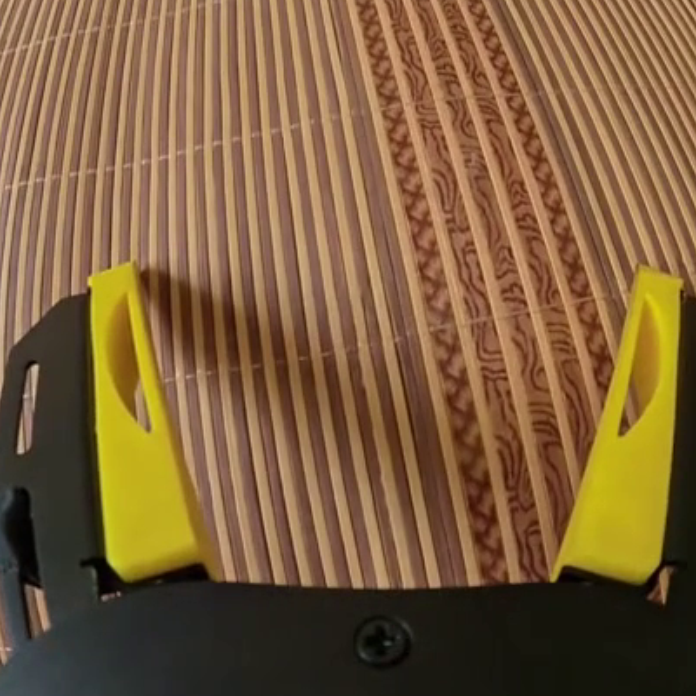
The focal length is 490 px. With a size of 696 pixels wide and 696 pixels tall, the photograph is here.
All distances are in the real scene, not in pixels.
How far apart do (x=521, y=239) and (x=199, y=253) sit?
0.399 ft

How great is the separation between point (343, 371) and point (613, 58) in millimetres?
190

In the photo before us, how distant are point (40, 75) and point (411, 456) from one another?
0.249 metres

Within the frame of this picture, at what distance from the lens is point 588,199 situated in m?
0.171

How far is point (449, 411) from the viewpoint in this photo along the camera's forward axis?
0.163 m

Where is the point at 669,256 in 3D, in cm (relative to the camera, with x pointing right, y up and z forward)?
(12.7, 3.2, 16.5)

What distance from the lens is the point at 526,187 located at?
0.574 feet

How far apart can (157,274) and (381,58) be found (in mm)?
132

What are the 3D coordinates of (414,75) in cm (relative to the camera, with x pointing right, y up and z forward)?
(2.8, 11.6, 18.6)

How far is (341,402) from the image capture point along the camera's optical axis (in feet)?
0.544

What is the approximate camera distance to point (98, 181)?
0.605 ft

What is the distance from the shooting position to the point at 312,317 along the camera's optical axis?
0.562ft

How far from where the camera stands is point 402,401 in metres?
0.165

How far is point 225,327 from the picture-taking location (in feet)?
0.564

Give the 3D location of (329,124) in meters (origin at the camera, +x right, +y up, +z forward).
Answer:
(-0.008, 0.090, 0.184)

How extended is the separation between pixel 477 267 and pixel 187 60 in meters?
0.161

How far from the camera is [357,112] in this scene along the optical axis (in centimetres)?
18.4

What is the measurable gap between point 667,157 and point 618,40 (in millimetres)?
68
